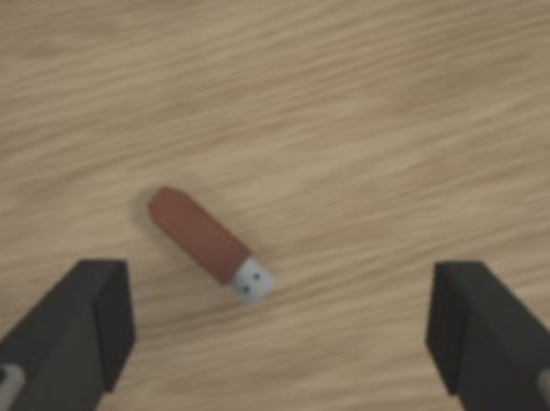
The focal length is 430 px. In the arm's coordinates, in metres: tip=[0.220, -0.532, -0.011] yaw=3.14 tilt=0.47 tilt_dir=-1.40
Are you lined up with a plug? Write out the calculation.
Plug: at (210, 244)
Going straight down, the gripper lands at: (292, 278)
Gap right in the image ≈ -0.027 m
Gap up in the image ≈ 0.012 m
Image right, in the arm's axes = (cos(yaw), sin(yaw)) = (cos(3.14), sin(3.14)) = (-1.000, 0.002)
Image up, in the arm's axes = (-sin(yaw), cos(yaw)) = (-0.002, -1.000)
Move = gap right · image right + gap up · image up = -0.027 · (-1.000, 0.002) + 0.012 · (-0.002, -1.000) = (0.027, -0.012) m
Target = tip + move = (0.220, -0.532) + (0.027, -0.012) = (0.247, -0.544) m
Length of the move = √(0.027² + (-0.012)²) = 0.030 m
Lined up (within 0.02 m)? 0.030 ≥ 0.02, so no
